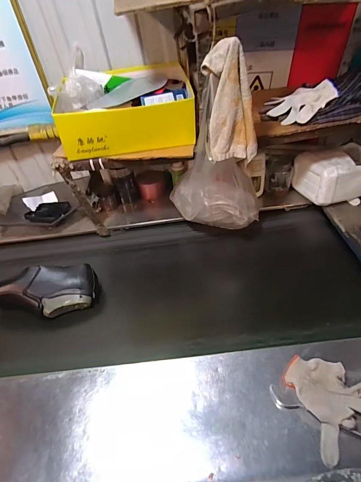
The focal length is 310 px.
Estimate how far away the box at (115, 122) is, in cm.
82.2
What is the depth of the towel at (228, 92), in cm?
64.3
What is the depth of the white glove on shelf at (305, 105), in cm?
80.3
